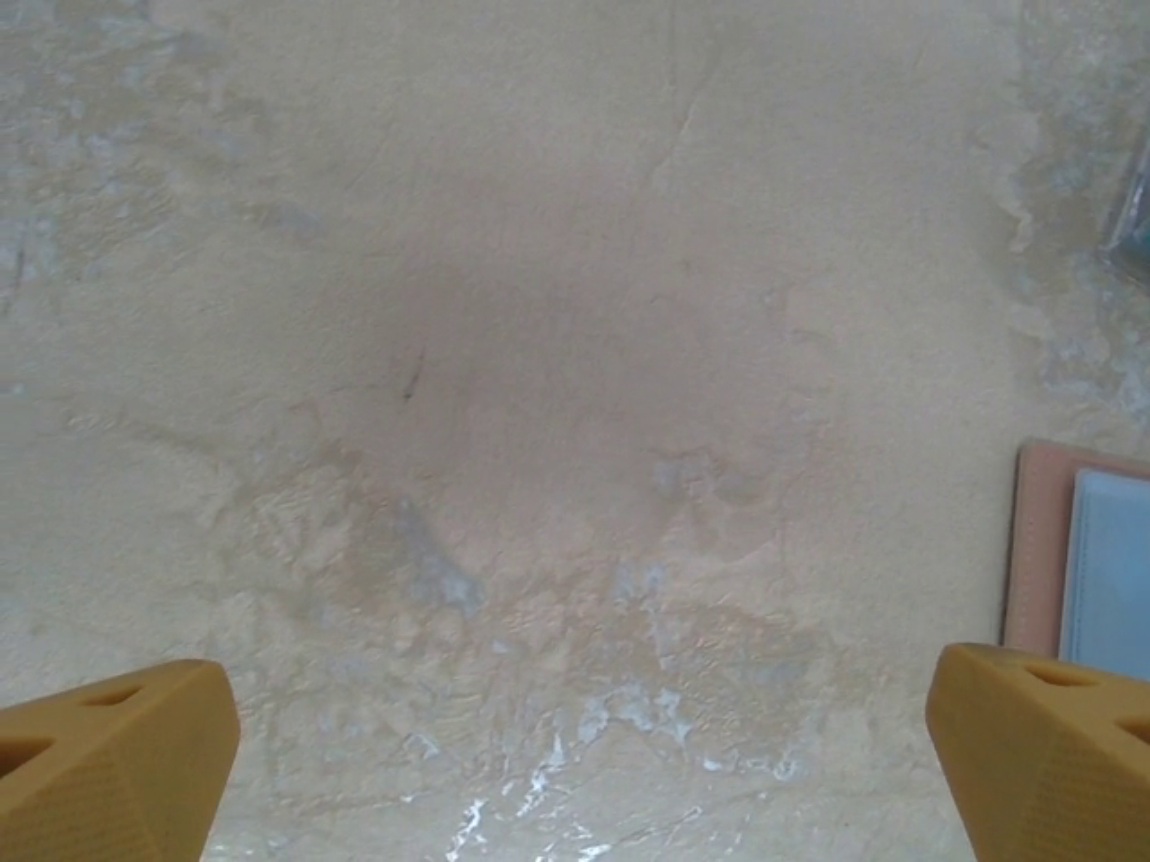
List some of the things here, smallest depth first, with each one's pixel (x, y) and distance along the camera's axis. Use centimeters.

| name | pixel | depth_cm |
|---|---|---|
| light blue notebook | [1105, 618] | 20.2 |
| brown leather notebook | [1046, 471] | 21.3 |

